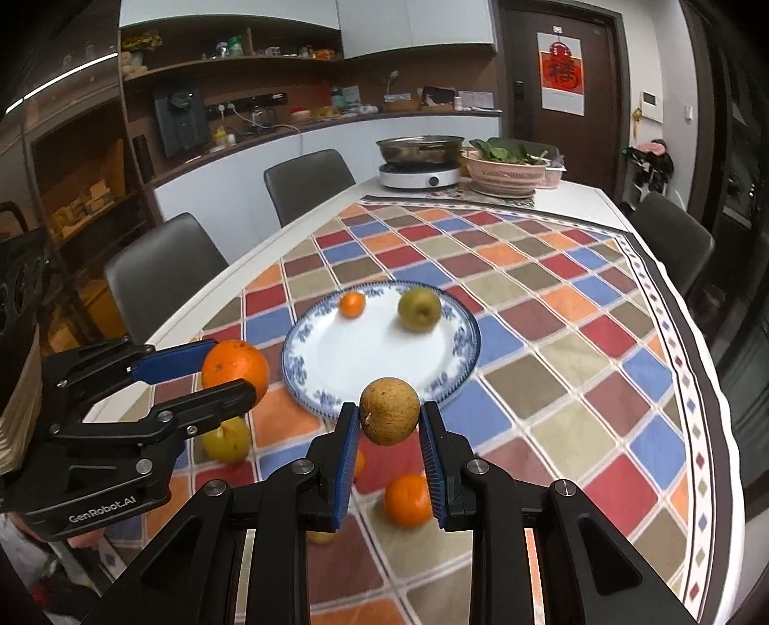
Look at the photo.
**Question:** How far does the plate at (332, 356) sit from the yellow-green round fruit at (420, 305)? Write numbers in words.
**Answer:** Eleven centimetres

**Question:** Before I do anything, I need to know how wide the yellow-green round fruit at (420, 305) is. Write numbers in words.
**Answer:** Five centimetres

